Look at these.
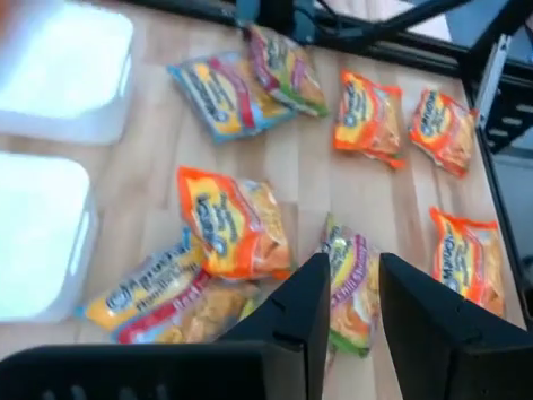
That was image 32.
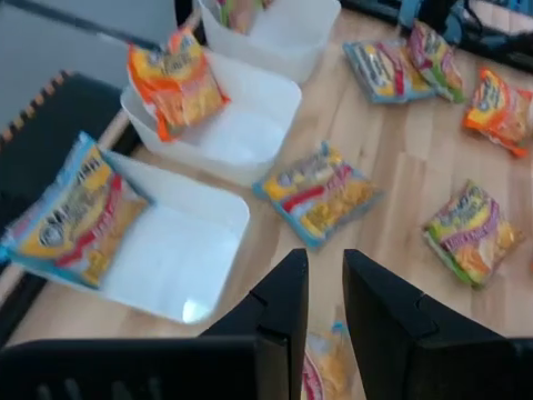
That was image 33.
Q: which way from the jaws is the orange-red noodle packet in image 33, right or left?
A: Left.
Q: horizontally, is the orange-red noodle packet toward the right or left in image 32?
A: Right.
